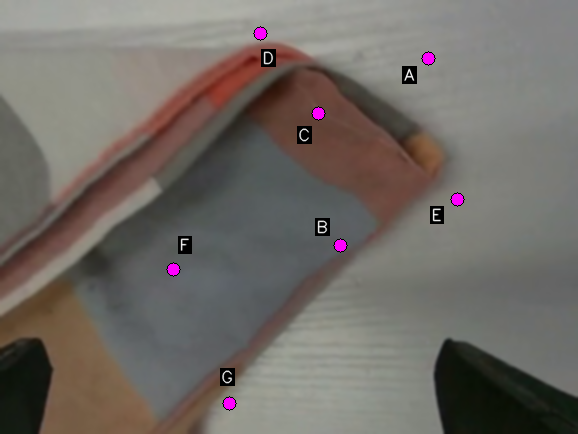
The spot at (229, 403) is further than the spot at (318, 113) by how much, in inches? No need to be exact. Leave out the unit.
2
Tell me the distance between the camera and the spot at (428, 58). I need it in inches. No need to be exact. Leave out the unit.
8
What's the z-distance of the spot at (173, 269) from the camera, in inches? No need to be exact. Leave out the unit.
9
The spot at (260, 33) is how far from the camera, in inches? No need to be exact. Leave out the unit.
9
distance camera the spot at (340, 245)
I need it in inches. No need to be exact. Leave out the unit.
9
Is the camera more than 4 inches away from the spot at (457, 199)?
yes
